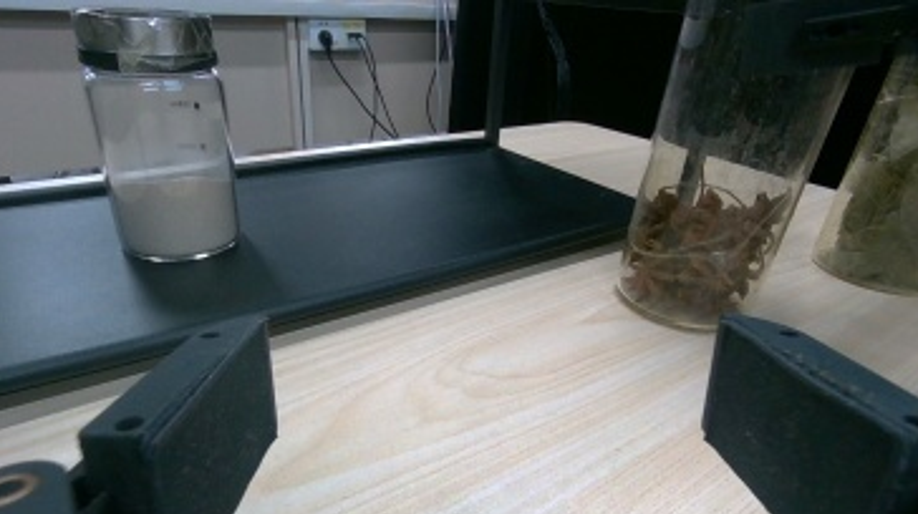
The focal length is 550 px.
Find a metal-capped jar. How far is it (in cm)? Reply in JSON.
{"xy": [162, 139], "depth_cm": 23.5}
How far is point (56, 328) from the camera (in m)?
0.21
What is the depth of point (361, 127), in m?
1.75
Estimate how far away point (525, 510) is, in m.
0.16
